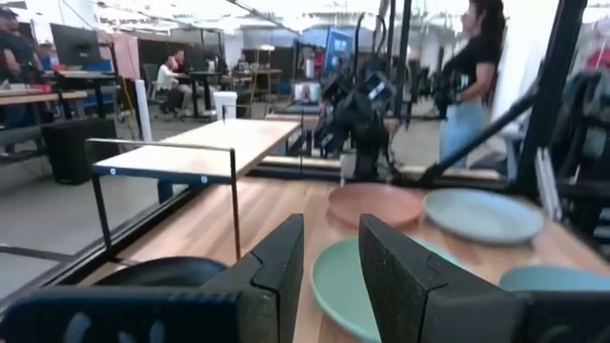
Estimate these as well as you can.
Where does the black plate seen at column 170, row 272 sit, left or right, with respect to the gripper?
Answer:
Left.
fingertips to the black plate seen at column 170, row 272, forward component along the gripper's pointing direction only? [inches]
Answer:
Roughly 9.2 in.
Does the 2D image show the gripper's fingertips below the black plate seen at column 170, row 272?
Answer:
No.
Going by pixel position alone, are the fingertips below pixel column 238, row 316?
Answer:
No.
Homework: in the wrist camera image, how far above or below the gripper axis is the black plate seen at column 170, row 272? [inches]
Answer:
7.9 in down.
